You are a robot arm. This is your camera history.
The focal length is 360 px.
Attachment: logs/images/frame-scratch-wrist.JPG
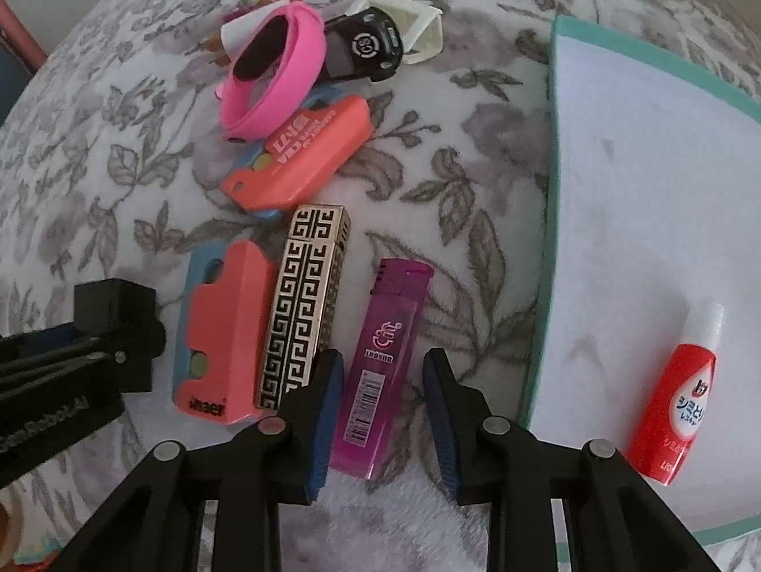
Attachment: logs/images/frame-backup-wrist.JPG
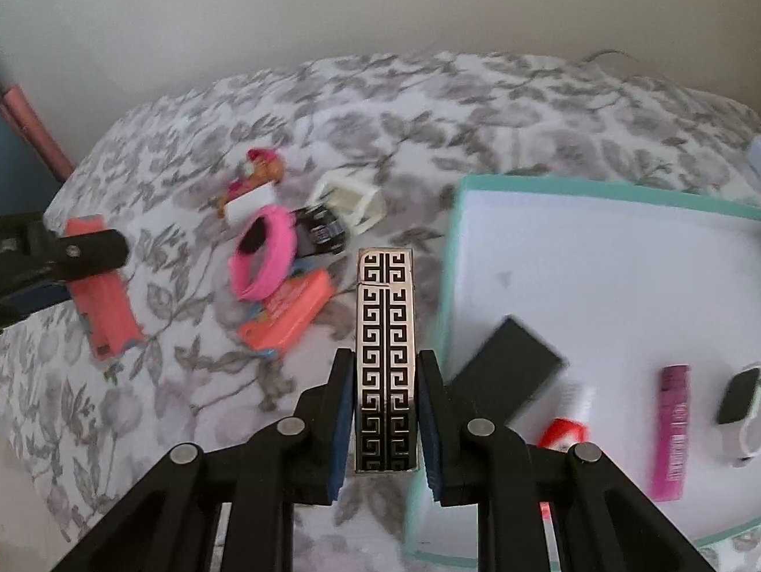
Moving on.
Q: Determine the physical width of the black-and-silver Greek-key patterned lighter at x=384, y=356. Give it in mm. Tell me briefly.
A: Close to 19 millimetres.
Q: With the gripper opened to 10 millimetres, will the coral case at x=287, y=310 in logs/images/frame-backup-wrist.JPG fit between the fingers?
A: no
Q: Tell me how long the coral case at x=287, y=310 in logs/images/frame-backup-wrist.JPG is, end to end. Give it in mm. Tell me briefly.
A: around 70 millimetres
